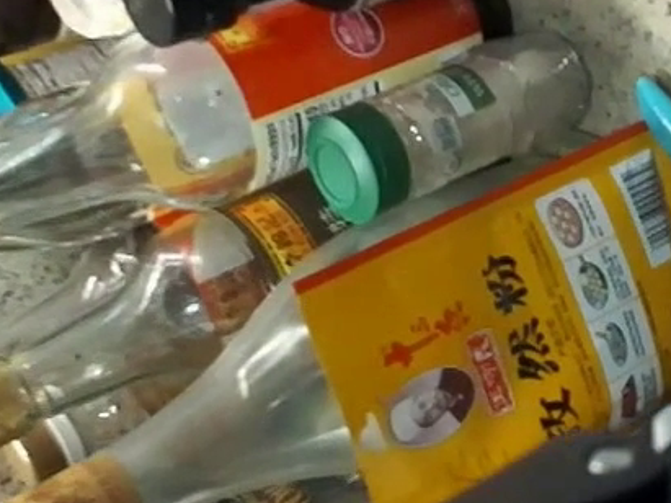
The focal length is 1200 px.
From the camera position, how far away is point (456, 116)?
0.439 metres

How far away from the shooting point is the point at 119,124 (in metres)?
0.432

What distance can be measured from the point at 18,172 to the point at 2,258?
0.829 ft

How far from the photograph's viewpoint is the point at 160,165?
44.0 cm

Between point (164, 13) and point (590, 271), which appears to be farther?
point (590, 271)

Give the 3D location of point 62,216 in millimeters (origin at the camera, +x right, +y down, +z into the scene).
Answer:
(-91, -12, 441)

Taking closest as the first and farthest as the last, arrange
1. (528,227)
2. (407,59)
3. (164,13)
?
(164,13) → (528,227) → (407,59)

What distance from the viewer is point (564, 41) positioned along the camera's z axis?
474 millimetres

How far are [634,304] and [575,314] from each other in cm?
2.7

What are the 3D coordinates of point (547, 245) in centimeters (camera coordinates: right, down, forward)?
(7.6, -0.2, 42.5)

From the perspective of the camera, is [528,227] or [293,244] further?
[293,244]

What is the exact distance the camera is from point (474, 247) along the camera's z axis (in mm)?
414

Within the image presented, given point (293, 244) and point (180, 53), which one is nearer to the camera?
point (180, 53)

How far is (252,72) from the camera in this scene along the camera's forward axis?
1.433 ft

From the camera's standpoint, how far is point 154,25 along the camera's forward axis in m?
0.401

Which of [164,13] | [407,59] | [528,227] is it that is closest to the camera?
[164,13]

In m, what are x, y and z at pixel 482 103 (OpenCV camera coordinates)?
(0.055, -0.055, 0.445)

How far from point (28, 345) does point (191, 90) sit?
113 millimetres

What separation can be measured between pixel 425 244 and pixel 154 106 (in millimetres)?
105

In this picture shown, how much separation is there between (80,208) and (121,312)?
0.053m

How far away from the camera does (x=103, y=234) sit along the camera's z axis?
1.634 feet

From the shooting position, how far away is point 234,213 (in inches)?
19.08

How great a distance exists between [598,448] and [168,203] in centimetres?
35.2
